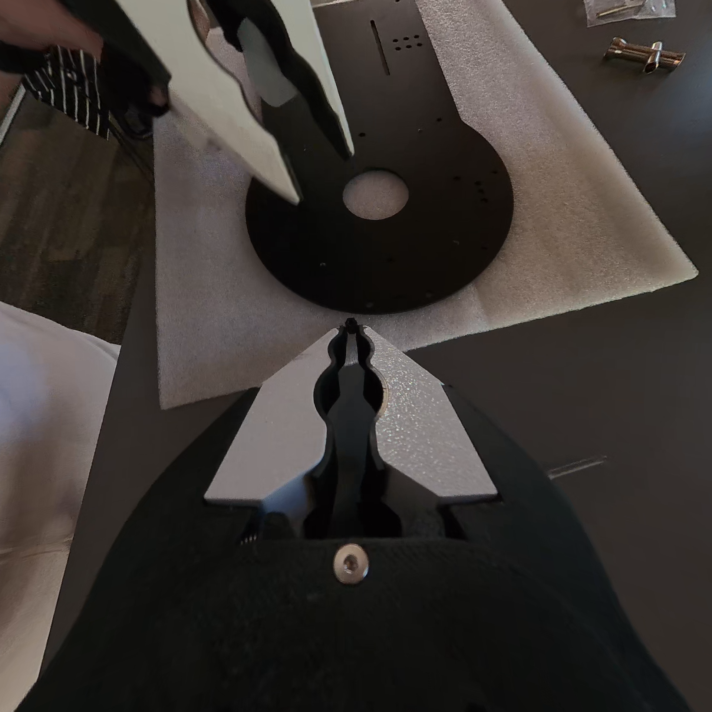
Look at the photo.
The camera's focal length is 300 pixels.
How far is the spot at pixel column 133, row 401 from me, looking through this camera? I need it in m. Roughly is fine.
0.15 metres

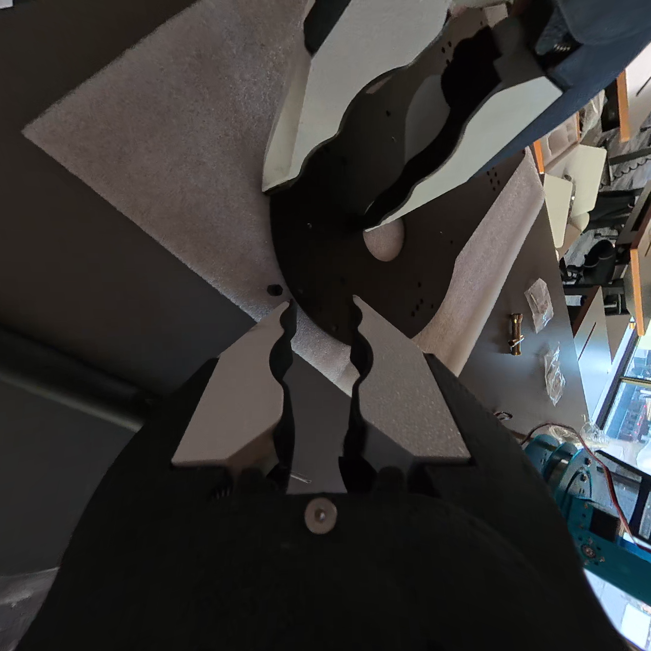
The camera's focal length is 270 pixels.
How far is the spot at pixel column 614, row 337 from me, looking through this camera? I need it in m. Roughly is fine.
2.58 metres

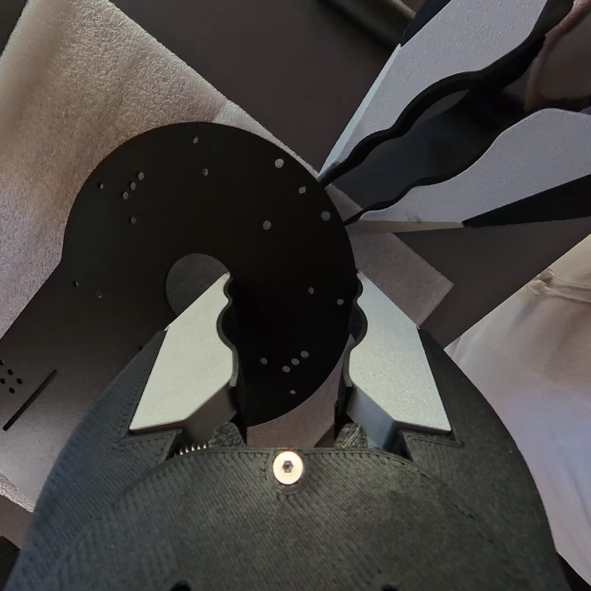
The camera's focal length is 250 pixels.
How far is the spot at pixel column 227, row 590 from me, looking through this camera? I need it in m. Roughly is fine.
0.04 metres

